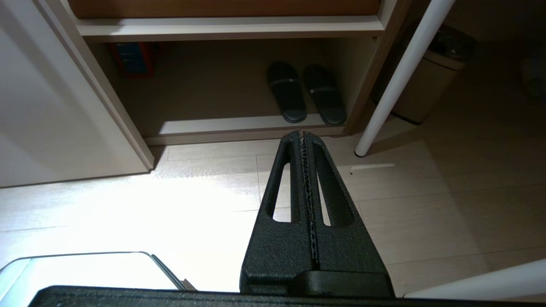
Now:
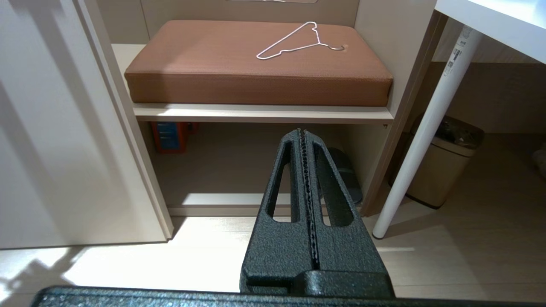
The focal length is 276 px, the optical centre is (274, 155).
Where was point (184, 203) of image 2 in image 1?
[161, 132]
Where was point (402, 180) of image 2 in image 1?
[389, 99]
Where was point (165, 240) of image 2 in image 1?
[147, 171]
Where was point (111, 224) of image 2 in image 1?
[86, 159]
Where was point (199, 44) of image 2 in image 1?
out of view
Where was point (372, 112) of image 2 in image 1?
[361, 22]
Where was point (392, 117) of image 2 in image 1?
[383, 28]
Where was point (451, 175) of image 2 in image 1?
[438, 90]
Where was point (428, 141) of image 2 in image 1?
[420, 56]
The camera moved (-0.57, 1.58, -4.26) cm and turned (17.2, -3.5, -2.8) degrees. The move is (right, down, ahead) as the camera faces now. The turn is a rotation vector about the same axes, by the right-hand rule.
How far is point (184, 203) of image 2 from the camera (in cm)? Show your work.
Same point in image 1: (161, 132)
Lens distortion: small
With the camera's turn undone = (161, 132) rotated by (-17.2, 3.5, 2.8) degrees = (178, 210)
Shift in y = 210 − 203 = 7 px, too small to triangulate
Estimated depth ≈ 93.7 cm
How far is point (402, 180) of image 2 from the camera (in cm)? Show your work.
Same point in image 1: (389, 99)
Lens distortion: small
With the camera's turn undone = (389, 99) rotated by (-17.2, 3.5, 2.8) degrees = (408, 188)
Shift in y = 188 − 180 = 8 px, too small to triangulate
Estimated depth ≈ 73.9 cm
